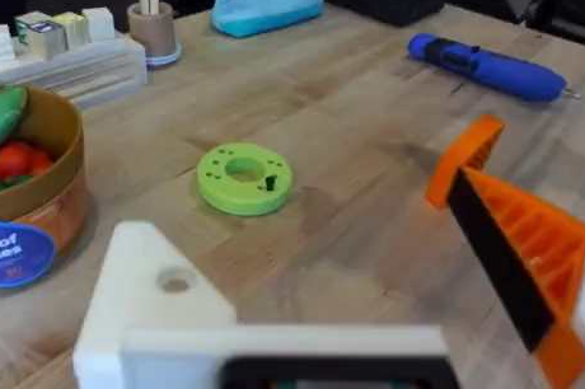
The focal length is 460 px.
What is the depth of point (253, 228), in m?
0.399
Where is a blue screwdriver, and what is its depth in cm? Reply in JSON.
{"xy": [514, 76], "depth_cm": 60.5}
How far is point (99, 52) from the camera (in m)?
0.546
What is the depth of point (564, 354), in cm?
10.6
